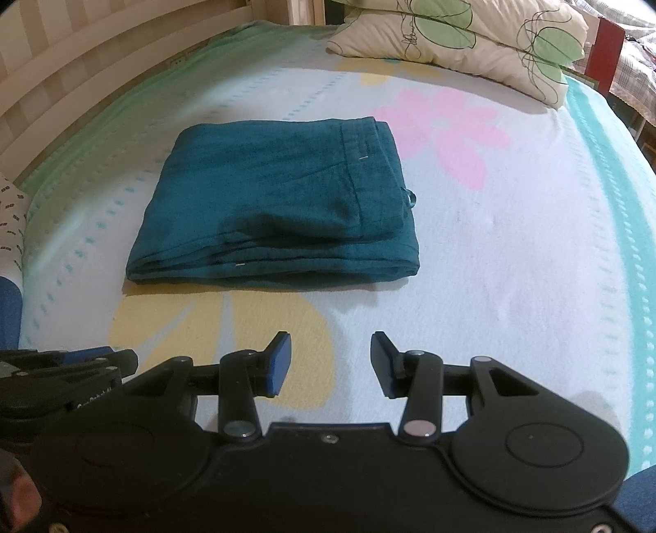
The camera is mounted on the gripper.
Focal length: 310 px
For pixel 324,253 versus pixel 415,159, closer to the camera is pixel 324,253.
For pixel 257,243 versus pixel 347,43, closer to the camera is pixel 257,243.
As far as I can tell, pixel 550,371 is 23.1 cm from the camera.
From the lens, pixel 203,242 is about 26.8 cm away.
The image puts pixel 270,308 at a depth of 28.5 cm.
